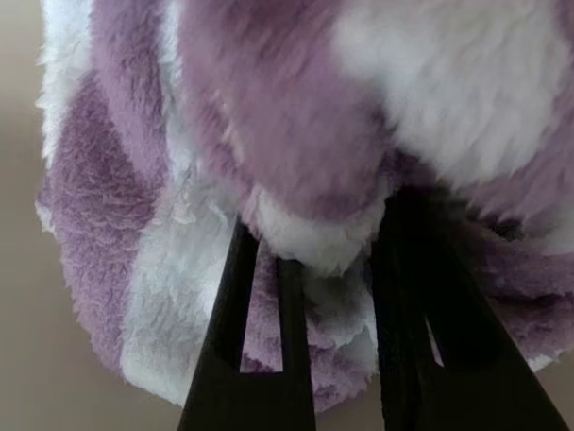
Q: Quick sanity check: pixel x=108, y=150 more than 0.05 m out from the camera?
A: yes
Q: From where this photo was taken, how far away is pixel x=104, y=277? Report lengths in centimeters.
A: Looks like 12.7 cm.
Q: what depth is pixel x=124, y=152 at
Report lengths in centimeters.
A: I'd estimate 12.4 cm.
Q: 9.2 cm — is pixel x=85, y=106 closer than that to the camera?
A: no
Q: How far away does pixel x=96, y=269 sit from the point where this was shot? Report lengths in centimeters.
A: Pixel x=96, y=269 sits about 12.6 cm away.
